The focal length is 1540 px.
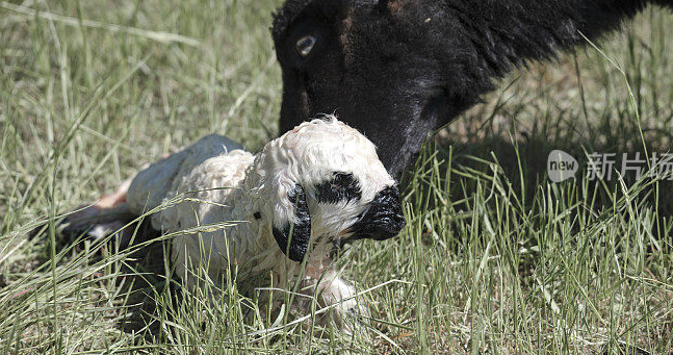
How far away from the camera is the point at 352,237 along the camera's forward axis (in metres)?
4.57

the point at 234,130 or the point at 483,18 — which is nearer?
the point at 483,18

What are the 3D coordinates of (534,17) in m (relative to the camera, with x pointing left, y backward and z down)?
(-0.78, -6.09, -0.63)

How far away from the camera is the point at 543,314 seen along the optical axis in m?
5.34

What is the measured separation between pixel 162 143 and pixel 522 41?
283 cm

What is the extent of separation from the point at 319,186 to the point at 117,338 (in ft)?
4.88

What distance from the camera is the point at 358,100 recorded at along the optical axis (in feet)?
19.5

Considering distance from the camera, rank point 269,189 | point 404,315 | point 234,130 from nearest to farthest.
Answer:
point 269,189 < point 404,315 < point 234,130

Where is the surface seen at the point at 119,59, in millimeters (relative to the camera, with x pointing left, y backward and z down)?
(1274, -9072, -689)

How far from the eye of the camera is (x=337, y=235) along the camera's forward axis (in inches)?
176

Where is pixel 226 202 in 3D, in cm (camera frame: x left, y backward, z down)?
(35, -493, 8)

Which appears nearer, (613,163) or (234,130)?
(613,163)

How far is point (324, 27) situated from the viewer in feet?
20.6

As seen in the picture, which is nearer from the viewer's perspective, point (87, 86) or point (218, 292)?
point (218, 292)

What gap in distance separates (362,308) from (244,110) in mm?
3646

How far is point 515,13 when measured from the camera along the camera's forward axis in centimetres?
603

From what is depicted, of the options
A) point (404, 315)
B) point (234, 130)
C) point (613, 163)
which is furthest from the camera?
point (234, 130)

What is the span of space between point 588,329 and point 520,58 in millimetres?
1493

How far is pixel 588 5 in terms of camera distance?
20.4 ft

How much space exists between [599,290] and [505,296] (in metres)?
0.37

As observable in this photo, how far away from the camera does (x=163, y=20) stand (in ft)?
33.0

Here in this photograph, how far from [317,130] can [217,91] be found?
477 cm

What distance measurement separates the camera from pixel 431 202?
6776mm
